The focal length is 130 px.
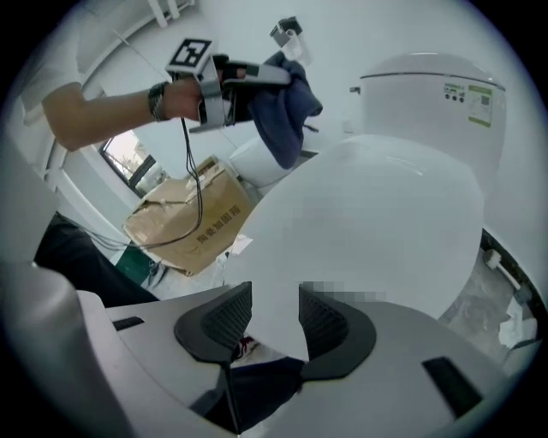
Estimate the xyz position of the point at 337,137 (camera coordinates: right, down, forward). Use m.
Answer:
(0.451, -0.613, 0.796)

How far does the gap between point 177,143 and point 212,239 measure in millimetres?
1341

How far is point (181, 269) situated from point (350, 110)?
1557mm

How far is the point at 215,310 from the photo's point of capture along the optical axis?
0.071 meters

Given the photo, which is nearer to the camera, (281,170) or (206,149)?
(281,170)

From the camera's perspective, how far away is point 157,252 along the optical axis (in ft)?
2.221

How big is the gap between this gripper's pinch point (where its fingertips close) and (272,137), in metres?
0.212

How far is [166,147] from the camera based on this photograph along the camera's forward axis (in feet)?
3.787

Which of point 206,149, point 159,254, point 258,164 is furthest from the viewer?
point 206,149

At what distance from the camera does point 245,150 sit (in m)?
1.044

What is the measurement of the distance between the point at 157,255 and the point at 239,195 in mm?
710

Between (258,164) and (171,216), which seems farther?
(258,164)

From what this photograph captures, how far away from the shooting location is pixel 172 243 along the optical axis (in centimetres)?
70.4

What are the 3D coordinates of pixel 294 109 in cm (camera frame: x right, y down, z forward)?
(2.8, -17.3, 16.2)

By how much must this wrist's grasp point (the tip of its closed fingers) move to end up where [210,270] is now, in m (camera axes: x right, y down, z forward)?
(-0.472, 0.310, 0.747)

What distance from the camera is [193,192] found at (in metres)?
0.717

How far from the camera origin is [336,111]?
63.6 centimetres

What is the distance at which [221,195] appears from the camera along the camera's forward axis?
0.729 metres

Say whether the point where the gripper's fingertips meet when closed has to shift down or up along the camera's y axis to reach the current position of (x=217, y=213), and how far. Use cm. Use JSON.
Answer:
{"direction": "up", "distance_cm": 10.1}

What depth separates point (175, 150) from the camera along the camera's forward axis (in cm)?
121.8

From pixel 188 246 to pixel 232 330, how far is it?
2.894ft

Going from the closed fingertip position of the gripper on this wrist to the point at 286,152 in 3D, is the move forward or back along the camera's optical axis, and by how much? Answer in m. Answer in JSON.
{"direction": "forward", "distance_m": 0.098}

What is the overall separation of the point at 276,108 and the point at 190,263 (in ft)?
3.438

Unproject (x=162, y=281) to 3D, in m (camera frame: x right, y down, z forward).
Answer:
(-1.250, 0.660, 1.078)

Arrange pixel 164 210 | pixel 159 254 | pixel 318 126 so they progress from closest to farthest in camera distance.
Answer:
pixel 164 210
pixel 159 254
pixel 318 126

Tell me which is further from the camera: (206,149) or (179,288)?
(206,149)

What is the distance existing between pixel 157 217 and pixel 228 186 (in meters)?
0.473
